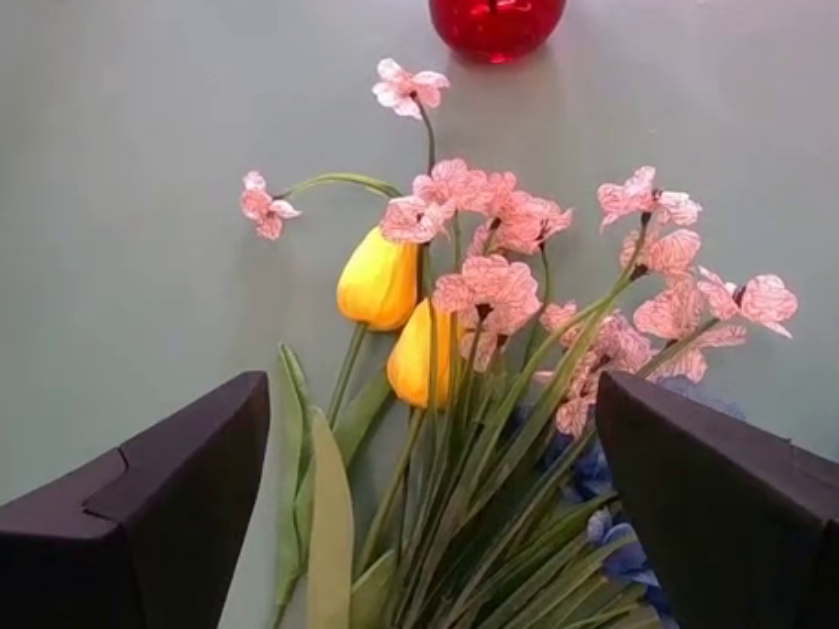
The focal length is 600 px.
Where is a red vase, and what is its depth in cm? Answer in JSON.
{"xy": [494, 11], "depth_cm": 29.1}
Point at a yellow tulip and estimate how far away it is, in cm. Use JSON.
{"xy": [380, 275], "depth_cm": 24.7}
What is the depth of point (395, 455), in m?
0.24
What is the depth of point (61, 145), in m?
0.36
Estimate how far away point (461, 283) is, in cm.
20.6
